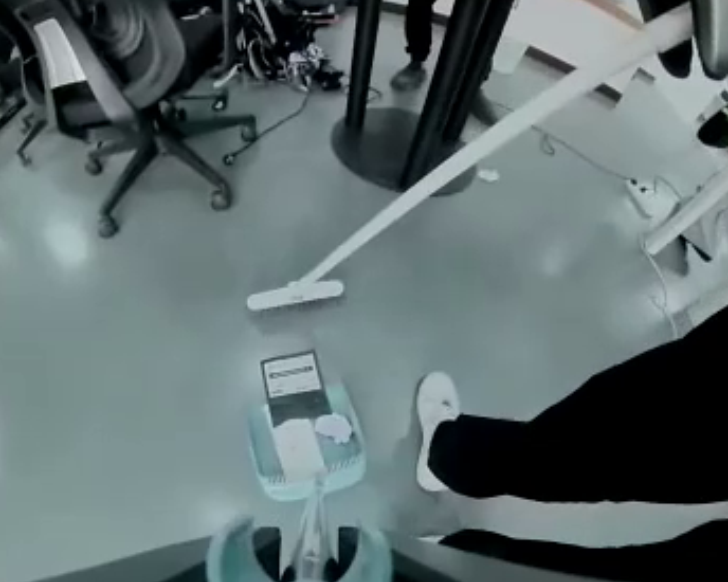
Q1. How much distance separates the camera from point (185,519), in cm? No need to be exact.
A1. Approx. 52 centimeters

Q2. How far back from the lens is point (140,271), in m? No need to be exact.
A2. Approx. 0.83 meters

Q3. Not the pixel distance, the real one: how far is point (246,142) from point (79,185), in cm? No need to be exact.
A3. Approx. 70 centimeters

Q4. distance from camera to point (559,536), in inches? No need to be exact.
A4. Approx. 25 inches

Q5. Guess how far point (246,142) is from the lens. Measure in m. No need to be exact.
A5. Approx. 1.20 meters

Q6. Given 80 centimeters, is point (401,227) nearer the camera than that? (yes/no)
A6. No

